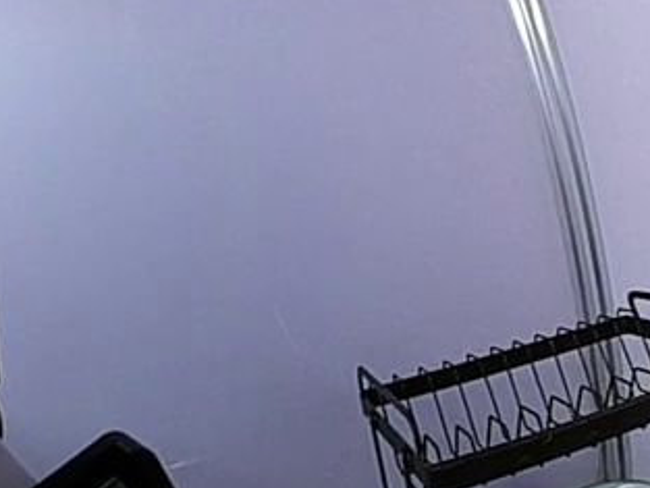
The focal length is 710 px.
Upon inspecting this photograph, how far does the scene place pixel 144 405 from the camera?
604 mm

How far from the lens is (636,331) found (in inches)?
23.75

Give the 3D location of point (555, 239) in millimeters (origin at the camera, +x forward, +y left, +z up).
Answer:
(762, -258, 6)

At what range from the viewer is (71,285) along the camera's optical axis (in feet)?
1.922

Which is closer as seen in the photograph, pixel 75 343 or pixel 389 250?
pixel 75 343

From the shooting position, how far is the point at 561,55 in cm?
74.0

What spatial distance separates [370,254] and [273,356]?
0.447 ft

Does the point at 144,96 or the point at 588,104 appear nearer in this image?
the point at 144,96

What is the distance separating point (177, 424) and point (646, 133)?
0.533m

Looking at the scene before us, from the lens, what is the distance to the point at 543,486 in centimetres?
74.7

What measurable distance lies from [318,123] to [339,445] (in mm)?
310

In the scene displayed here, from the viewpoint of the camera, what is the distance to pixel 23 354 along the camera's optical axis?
1.868 ft

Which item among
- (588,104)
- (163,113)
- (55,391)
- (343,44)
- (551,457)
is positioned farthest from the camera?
(588,104)

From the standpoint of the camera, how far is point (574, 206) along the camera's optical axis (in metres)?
0.758

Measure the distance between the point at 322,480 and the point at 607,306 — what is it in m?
0.374

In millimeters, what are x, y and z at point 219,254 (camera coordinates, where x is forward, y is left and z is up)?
(632, 96, -9)

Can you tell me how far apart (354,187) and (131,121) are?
8.62 inches

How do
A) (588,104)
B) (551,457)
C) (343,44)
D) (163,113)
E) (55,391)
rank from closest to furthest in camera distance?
(551,457), (55,391), (163,113), (343,44), (588,104)

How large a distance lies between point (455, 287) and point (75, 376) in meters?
0.383

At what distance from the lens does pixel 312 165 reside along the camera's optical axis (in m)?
0.664

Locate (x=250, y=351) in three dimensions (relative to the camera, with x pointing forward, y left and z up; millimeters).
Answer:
(639, 68, -99)

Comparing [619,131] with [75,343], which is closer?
[75,343]

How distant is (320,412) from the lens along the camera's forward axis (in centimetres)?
66.1
